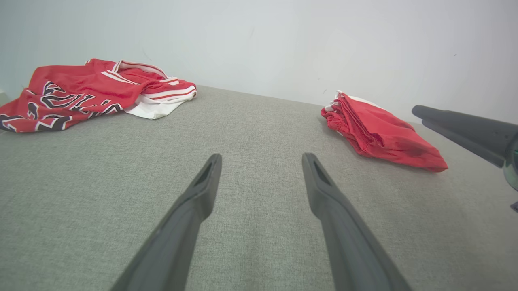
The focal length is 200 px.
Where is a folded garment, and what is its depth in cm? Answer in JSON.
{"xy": [380, 131], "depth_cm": 30.6}
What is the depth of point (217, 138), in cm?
29.3
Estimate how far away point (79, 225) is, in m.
0.18
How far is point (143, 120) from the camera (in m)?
0.31
